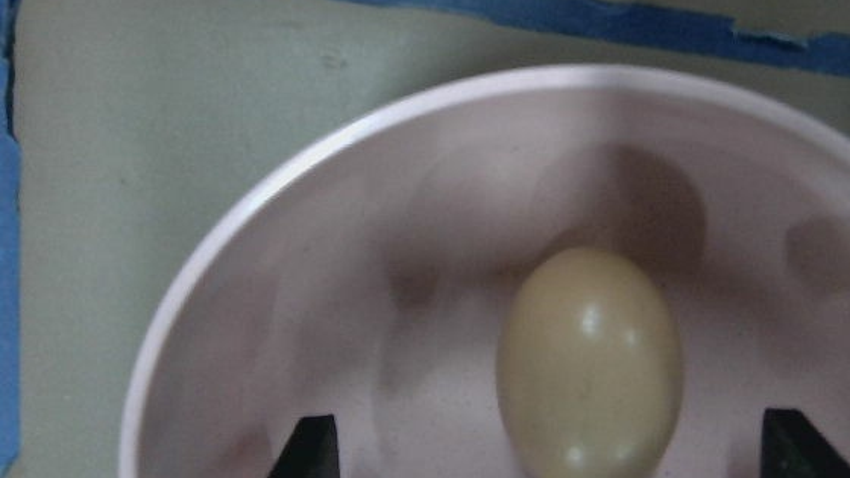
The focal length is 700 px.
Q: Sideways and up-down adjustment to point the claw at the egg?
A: Right 1 cm; up 2 cm.
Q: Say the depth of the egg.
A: 15 cm.
